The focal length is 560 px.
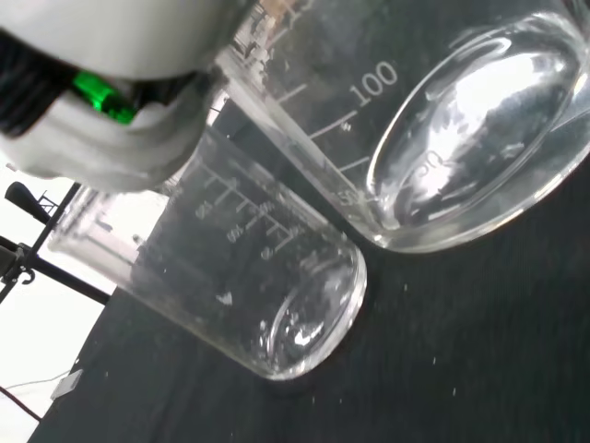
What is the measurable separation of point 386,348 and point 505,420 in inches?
2.01

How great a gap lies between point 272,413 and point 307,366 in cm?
2.2

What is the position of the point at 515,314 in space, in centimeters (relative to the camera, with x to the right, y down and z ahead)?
(5.6, 2.4, 14.6)

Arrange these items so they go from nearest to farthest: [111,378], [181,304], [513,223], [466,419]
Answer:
1. [466,419]
2. [513,223]
3. [181,304]
4. [111,378]

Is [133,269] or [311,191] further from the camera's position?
[311,191]

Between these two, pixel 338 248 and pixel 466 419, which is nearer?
pixel 466 419

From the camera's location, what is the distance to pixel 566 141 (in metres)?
0.17

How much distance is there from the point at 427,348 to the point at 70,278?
844 mm

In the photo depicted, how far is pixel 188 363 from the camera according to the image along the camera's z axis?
292 mm

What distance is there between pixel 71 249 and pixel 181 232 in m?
0.03

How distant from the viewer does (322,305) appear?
0.661 ft

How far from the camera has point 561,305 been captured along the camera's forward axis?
0.14 m

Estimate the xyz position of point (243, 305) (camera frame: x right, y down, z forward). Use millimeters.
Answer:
(-19, 29, 196)

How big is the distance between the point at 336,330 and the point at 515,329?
0.228 ft

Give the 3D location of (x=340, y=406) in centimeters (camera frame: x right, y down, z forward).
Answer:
(1.3, 5.8, 17.7)

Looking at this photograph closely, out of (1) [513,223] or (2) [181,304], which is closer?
(1) [513,223]

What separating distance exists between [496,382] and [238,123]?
46.0cm

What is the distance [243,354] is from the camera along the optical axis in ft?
0.66

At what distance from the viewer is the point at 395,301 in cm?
18.7

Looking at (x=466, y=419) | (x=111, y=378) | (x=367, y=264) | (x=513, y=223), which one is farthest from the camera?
(x=111, y=378)

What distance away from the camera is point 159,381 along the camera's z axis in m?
0.31

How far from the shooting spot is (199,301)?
0.19 meters

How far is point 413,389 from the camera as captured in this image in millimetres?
158
